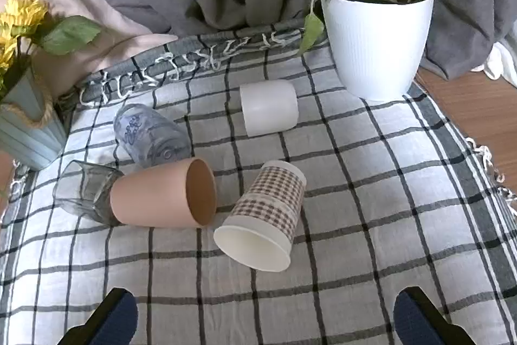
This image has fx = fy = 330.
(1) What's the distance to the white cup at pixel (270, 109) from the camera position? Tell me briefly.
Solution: 380 mm or so.
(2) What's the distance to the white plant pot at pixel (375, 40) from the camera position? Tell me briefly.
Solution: 332 mm or so.
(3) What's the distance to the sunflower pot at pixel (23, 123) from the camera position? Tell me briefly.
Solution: 404 mm or so.
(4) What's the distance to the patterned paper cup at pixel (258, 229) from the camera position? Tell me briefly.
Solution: 275 mm or so.
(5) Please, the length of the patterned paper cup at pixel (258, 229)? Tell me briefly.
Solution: 106 mm, roughly.
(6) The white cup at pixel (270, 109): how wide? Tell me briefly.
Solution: Close to 66 mm.
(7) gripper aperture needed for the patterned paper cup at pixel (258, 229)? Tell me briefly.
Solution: Approximately 59 mm.
